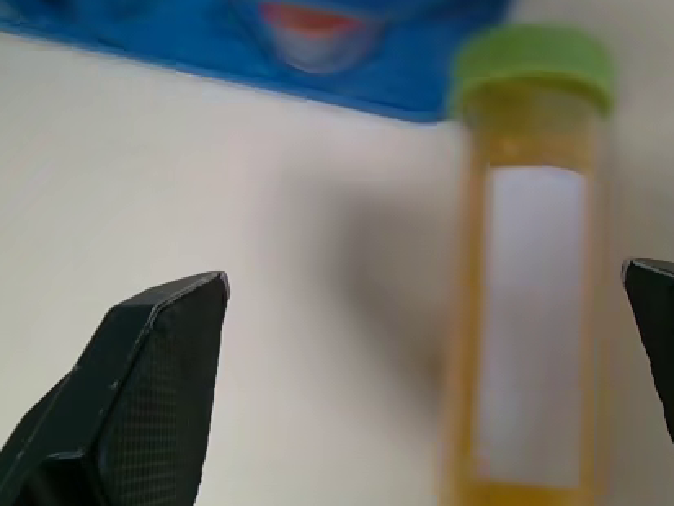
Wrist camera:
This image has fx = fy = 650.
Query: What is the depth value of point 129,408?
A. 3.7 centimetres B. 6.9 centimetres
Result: B.
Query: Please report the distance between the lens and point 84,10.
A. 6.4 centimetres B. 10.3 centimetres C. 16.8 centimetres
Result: C.
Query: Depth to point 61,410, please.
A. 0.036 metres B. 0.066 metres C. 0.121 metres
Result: B.
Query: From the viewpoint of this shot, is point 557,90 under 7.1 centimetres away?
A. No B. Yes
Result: A.
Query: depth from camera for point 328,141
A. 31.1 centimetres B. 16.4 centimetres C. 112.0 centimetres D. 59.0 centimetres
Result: B.
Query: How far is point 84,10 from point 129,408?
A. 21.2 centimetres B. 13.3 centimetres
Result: B.
